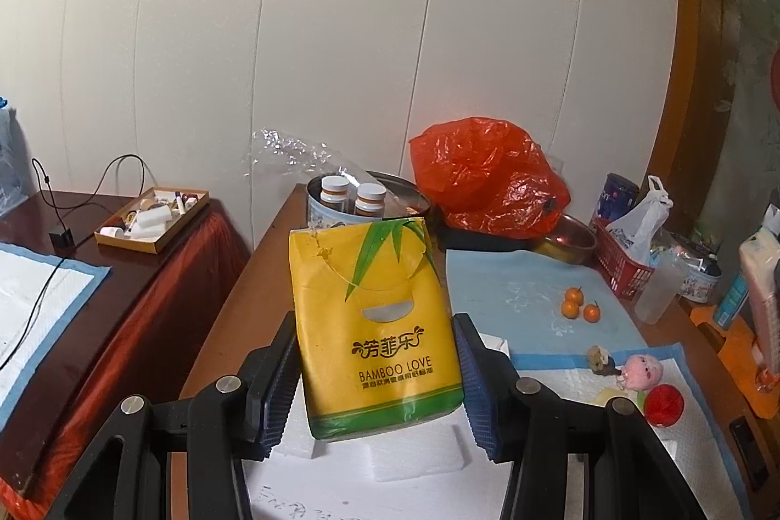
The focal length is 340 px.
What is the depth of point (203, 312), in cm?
73.2
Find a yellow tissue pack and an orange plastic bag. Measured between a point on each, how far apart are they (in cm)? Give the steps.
Yellow tissue pack: at (375, 336), depth ≈ 9.8 cm
Orange plastic bag: at (491, 180), depth ≈ 60.5 cm
Difference in the image plane ≈ 26.0 cm
Depth difference = 60.5 - 9.8 = 50.7 cm
Straight-line distance = √(difference in the image plane² + depth difference²) = √(26.0² + 50.7²) = 57.0 cm
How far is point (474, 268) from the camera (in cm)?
60.9
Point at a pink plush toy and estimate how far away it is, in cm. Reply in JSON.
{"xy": [641, 371], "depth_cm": 36.4}
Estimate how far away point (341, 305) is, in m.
0.10
